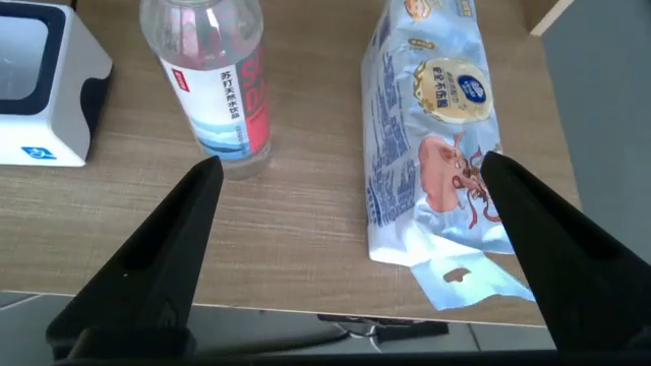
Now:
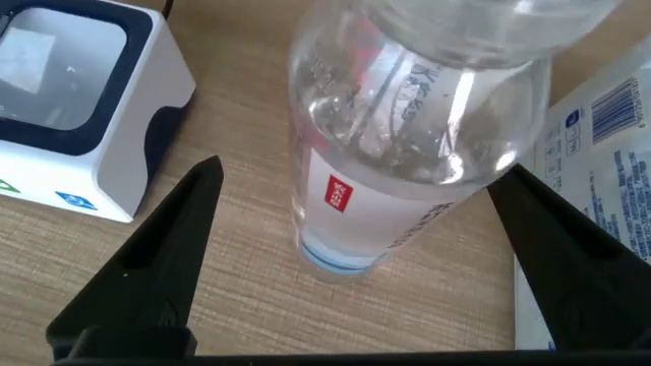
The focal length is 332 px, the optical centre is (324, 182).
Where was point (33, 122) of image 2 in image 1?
out of view
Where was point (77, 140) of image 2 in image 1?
[29, 103]
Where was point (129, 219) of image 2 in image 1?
[82, 163]
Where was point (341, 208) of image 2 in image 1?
[187, 88]
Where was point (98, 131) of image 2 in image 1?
[44, 95]
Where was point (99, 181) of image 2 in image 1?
[54, 130]
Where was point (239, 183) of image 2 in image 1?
[162, 128]
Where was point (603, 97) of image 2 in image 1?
[383, 22]
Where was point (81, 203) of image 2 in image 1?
[43, 155]
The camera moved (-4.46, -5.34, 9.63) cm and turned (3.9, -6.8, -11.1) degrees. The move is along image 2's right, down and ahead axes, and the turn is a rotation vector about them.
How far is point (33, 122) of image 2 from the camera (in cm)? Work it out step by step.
Match in image 1: out of view, so can't triangulate
Estimated depth ≈ 15.7 cm
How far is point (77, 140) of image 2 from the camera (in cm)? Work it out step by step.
Match in image 1: (29, 103)
Lens distortion: small
With the camera's turn undone = (29, 103) rotated by (-3.9, 6.8, 11.1) degrees = (113, 86)
Disparity in y = 86 - 140 = -54 px
Pixels from centre = 86 - 182 = -96 px
Depth = (focal length * move down - pixels from centre * move ahead) / disparity = (332 * (-5.34) - (-96) * 9.63) / (-54) = (-1772.88 - (-924.48)) / (-54) = -848.4 / (-54) = 15.7 cm
